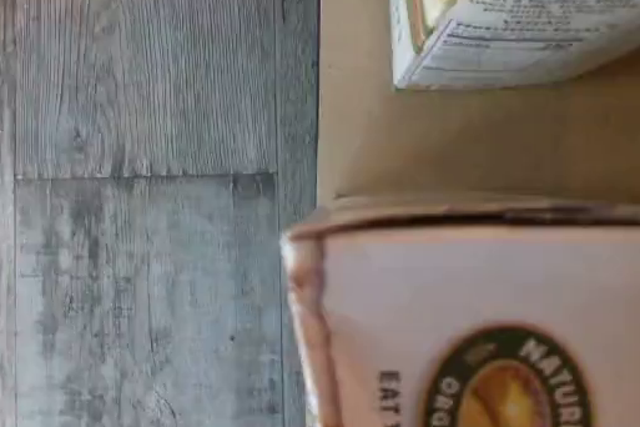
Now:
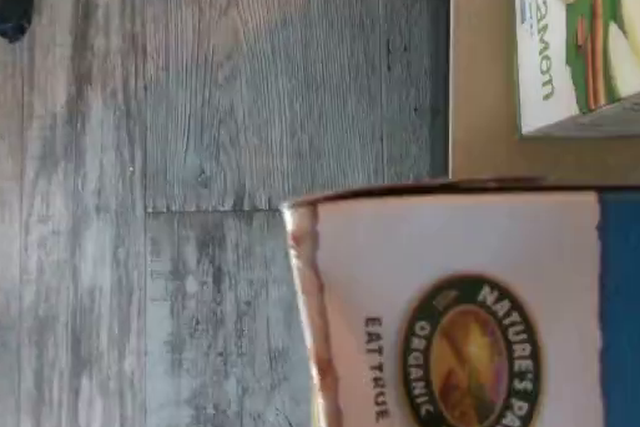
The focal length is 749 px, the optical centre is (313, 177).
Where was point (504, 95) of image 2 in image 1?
[378, 42]
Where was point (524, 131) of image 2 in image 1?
[396, 82]
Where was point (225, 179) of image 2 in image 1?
[102, 142]
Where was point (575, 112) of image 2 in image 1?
[413, 54]
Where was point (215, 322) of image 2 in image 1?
[91, 300]
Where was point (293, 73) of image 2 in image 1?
[178, 24]
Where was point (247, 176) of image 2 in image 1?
[127, 139]
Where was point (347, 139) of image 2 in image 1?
[237, 97]
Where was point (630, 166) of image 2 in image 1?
[521, 123]
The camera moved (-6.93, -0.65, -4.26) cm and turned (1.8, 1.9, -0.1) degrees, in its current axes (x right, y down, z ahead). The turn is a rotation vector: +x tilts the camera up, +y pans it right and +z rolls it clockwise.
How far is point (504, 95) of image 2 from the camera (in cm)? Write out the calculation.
In image 1: (378, 42)
Lens distortion: small
Without the rotation = (378, 42) rotated by (-1.8, -1.9, 0.1) degrees = (353, 67)
Parallax in x = 353 - 504 = -151 px
Pixels from centre = 353 - 313 = 40 px
Depth = (focal length * move right - pixels from centre * move ahead) / parallax = (749 * (-6.93) - 40 * (-4.26)) / (-151) = (-5190.57 - (-170.4)) / (-151) = -5020.17 / (-151) = 33.2 cm
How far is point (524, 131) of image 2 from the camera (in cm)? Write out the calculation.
In image 1: (396, 82)
Lens distortion: small
Without the rotation = (396, 82) rotated by (-1.8, -1.9, 0.1) degrees = (371, 106)
Parallax in x = 371 - 524 = -153 px
Pixels from centre = 371 - 313 = 58 px
Depth = (focal length * move right - pixels from centre * move ahead) / parallax = (749 * (-6.93) - 58 * (-4.26)) / (-153) = (-5190.57 - (-247.08)) / (-153) = -4943.49 / (-153) = 32.3 cm
